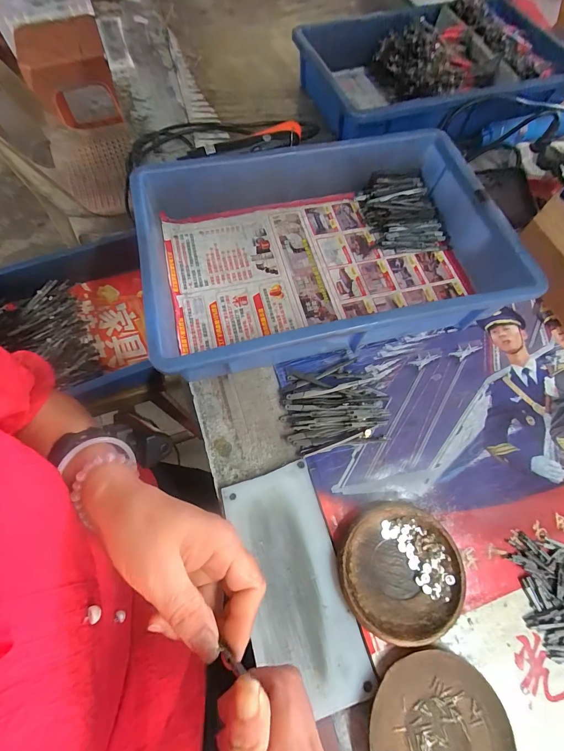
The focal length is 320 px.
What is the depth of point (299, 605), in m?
0.293
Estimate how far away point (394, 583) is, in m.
0.291
